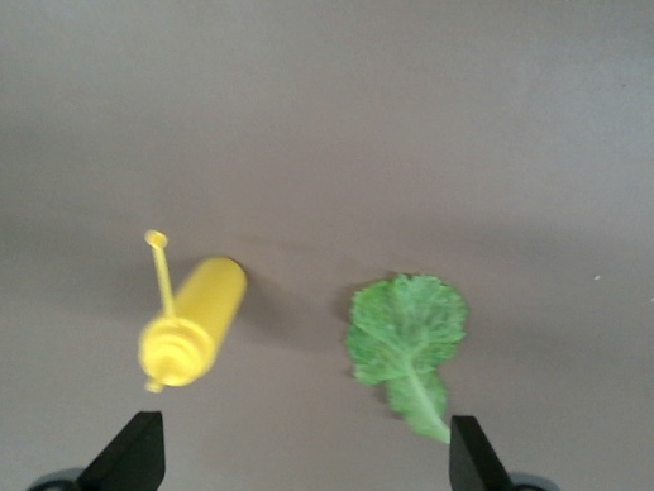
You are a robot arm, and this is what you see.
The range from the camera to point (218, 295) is 15.1 inches.
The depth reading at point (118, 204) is 17.4 inches.
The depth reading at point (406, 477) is 20.7 inches.
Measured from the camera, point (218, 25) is 15.6 inches away.
